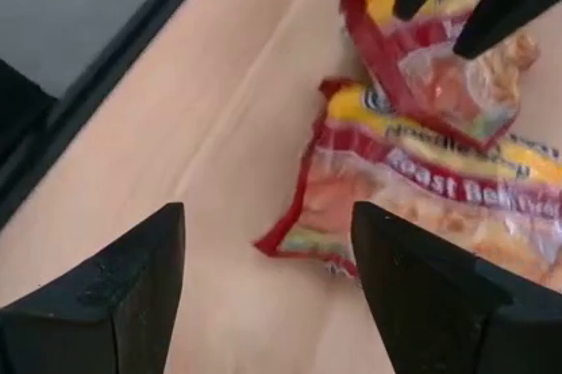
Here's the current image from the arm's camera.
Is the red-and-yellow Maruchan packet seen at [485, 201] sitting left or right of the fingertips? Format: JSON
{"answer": "right"}

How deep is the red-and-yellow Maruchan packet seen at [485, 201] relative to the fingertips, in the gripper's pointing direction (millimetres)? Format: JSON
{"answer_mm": 71}

